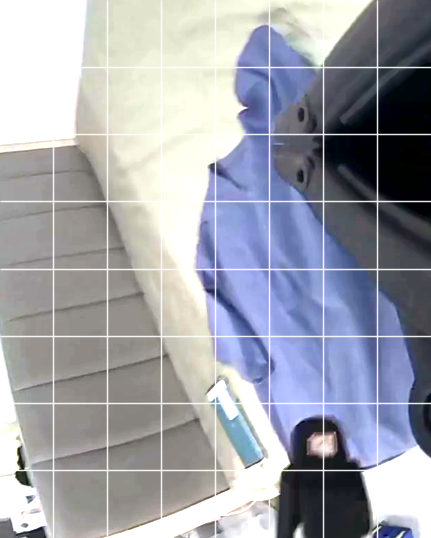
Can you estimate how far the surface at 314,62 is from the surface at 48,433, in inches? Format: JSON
{"answer_in": 28.9}
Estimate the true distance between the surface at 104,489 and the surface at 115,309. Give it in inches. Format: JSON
{"answer_in": 15.9}
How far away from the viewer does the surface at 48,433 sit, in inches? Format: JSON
{"answer_in": 26.6}
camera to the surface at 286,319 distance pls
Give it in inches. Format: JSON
{"answer_in": 20.1}
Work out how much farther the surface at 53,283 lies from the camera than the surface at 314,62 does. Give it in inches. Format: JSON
{"answer_in": 20.0}
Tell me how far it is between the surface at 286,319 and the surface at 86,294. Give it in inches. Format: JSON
{"answer_in": 21.2}
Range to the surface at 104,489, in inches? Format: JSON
{"answer_in": 25.7}
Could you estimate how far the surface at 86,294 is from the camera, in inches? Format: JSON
{"answer_in": 35.0}
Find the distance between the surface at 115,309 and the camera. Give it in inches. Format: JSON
{"answer_in": 35.1}
